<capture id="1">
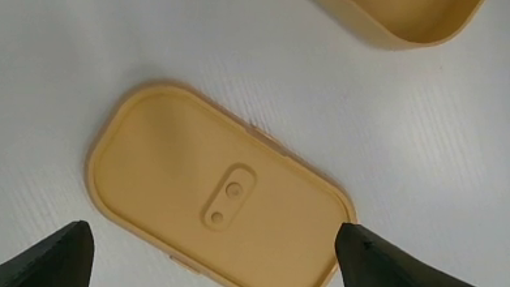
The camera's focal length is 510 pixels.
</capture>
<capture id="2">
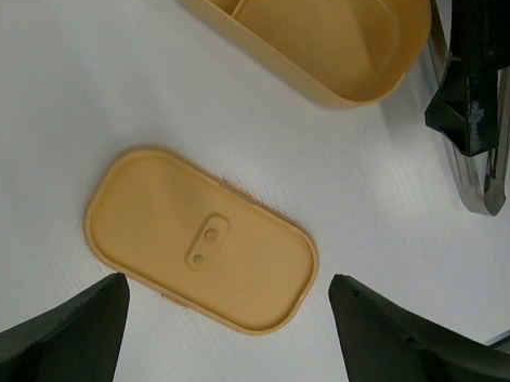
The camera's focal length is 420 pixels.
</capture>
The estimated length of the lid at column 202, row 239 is 183 millimeters.
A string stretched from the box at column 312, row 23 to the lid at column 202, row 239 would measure 188 millimeters.
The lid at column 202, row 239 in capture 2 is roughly 102 millimeters across.
